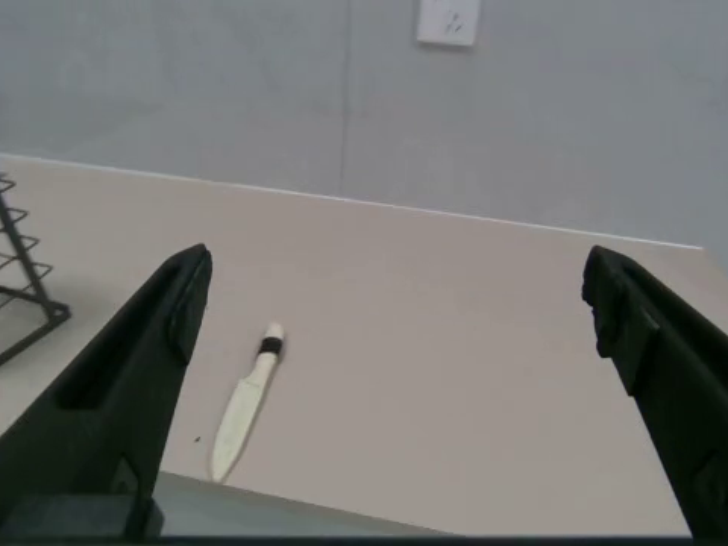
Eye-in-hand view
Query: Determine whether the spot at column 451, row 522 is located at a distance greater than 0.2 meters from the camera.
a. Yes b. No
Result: a.
